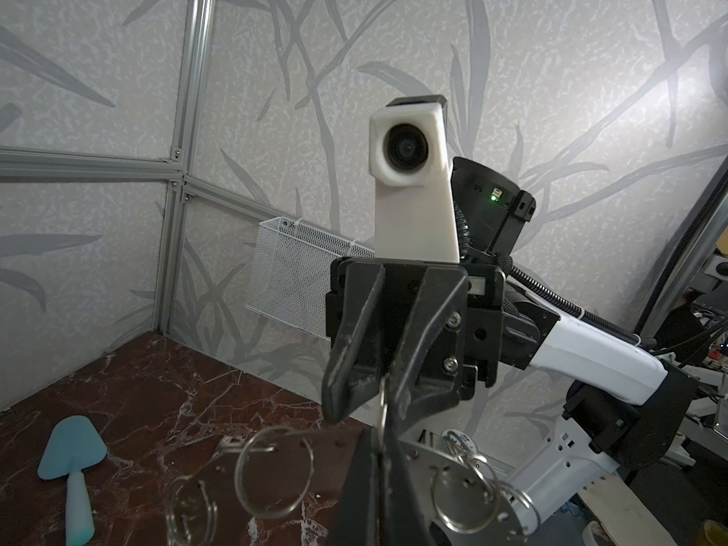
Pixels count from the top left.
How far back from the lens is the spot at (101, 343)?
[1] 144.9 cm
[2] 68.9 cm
[2] 68.9 cm
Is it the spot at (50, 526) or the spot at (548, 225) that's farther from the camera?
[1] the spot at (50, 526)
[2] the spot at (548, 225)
[2] the spot at (548, 225)
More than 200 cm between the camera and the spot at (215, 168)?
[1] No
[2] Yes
[1] No
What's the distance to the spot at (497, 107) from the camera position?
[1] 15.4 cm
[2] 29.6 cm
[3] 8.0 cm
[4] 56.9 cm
[4] 56.9 cm
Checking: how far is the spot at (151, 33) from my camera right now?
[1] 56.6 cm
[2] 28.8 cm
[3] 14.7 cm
[1] 56.6 cm
